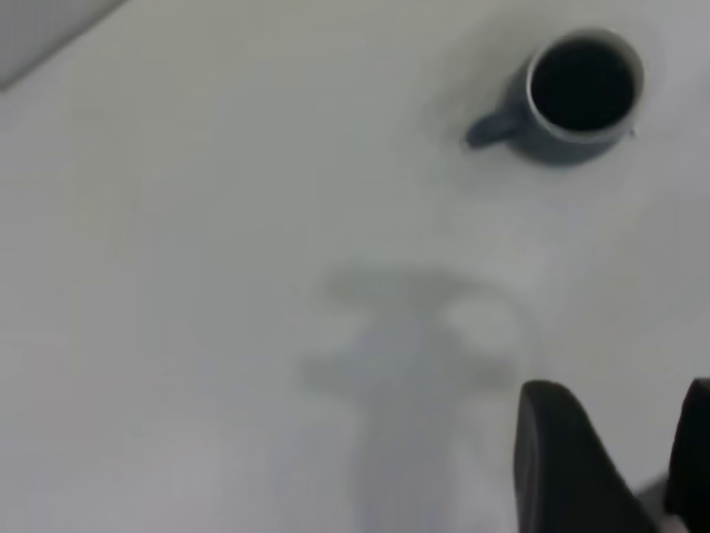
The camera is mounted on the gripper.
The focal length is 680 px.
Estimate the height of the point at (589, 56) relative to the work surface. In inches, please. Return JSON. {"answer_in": 2.2}
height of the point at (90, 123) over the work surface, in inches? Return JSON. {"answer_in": 0.0}
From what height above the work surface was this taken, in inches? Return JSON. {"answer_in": 22.4}
